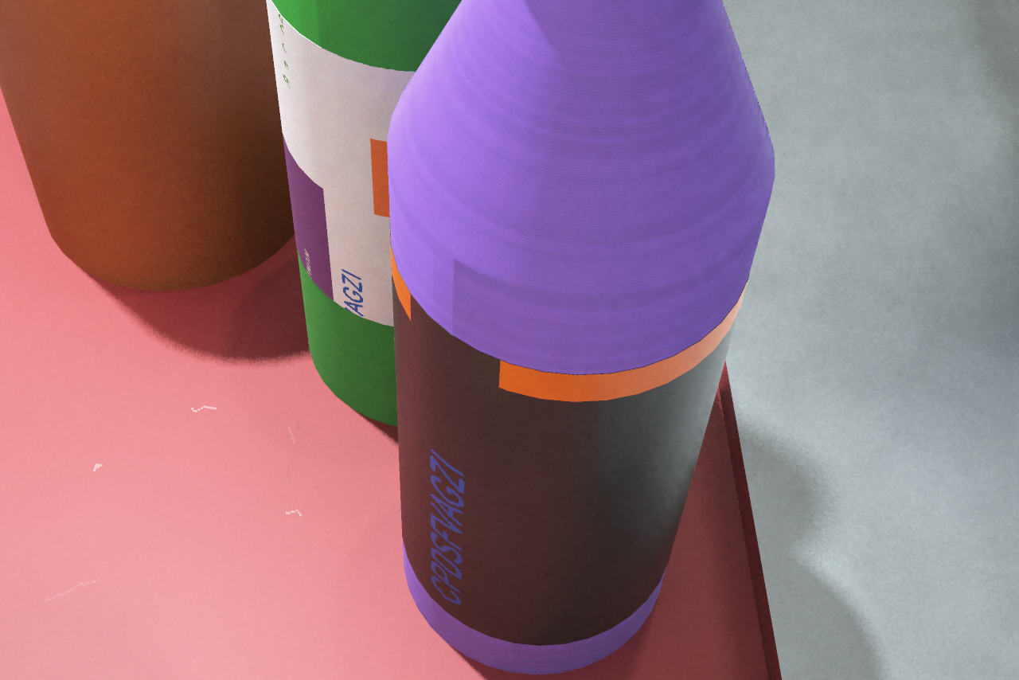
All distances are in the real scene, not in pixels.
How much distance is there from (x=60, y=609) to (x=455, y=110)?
0.559ft

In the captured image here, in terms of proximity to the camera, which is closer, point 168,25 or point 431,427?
point 431,427

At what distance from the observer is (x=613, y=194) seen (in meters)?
0.191

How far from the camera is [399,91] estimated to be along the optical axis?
0.251 meters

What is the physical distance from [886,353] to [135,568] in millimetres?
185

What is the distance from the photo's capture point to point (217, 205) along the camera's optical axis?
13.46 inches

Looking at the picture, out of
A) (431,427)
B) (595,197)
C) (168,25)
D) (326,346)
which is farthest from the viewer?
(326,346)

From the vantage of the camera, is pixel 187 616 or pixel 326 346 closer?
pixel 187 616

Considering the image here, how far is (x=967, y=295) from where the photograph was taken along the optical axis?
1.173ft

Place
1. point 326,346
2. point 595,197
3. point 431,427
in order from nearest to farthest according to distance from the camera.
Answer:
1. point 595,197
2. point 431,427
3. point 326,346

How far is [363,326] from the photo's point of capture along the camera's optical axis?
31.1 cm

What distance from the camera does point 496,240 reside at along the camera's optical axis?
0.197 m

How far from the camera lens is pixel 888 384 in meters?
0.340

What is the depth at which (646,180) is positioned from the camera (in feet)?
0.626

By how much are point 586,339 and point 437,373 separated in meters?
0.033

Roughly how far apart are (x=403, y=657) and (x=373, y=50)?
0.133 meters

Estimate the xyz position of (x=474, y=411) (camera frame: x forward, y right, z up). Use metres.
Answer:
(0.229, -0.006, -0.012)

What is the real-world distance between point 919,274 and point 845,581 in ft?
0.306

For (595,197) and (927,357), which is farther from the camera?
(927,357)

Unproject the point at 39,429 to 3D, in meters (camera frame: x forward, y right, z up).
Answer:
(0.335, -0.112, -0.021)

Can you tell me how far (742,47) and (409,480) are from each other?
0.649ft

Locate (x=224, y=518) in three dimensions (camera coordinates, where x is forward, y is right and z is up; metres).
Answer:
(0.323, -0.065, -0.041)

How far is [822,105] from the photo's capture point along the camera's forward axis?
1.301 feet
